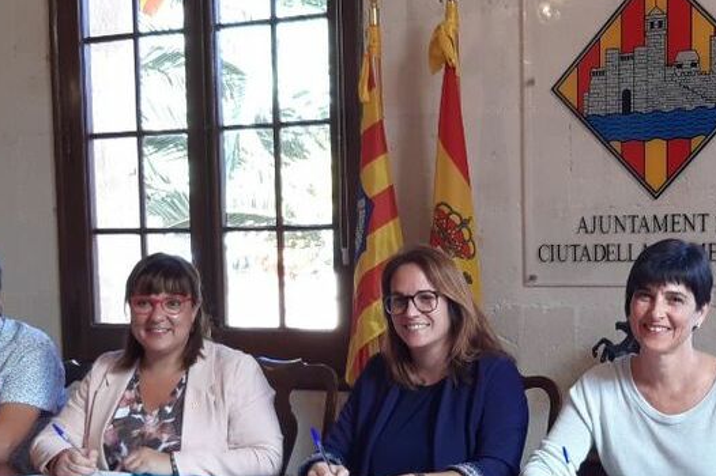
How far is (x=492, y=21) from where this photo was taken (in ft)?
12.3

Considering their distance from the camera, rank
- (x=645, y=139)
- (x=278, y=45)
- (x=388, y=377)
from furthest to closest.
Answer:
(x=278, y=45)
(x=645, y=139)
(x=388, y=377)

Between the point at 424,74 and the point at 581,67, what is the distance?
1.78 ft

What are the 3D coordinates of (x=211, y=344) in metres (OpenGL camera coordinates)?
(-0.34, -0.25, -2.95)

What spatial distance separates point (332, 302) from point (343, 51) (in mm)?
811

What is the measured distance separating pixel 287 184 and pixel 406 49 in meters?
0.64

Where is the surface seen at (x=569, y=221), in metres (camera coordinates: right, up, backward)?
(0.62, 0.05, -3.62)

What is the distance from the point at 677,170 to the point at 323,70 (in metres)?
1.27

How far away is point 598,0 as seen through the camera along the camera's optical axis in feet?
11.7

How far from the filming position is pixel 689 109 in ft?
11.2

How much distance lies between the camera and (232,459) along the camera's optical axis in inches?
105

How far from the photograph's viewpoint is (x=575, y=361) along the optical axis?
11.9ft

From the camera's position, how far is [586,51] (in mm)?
3573

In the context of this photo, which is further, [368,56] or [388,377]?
[368,56]

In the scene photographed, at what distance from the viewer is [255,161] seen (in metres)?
4.30

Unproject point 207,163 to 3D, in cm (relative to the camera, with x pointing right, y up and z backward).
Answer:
(-51, 25, -439)

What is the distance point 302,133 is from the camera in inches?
165

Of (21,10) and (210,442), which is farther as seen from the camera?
(21,10)

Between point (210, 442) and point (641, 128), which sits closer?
point (210, 442)

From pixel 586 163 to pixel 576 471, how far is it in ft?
4.70

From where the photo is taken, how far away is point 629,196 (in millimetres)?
3520

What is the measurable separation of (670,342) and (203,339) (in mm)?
1155

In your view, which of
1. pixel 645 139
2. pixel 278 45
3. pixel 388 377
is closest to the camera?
pixel 388 377
